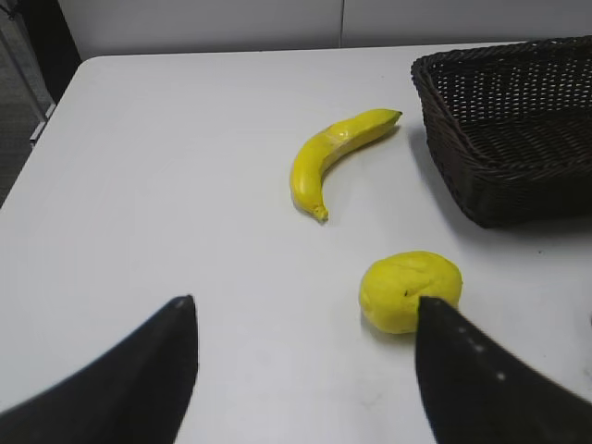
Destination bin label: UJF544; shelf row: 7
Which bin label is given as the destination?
The destination bin label is UJF544.
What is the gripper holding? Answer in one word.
Nothing
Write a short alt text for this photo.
Banana, yellow object and dark basket on white table
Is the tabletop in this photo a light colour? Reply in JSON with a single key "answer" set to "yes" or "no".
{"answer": "yes"}
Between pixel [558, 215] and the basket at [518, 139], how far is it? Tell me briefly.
0.118 m or so.
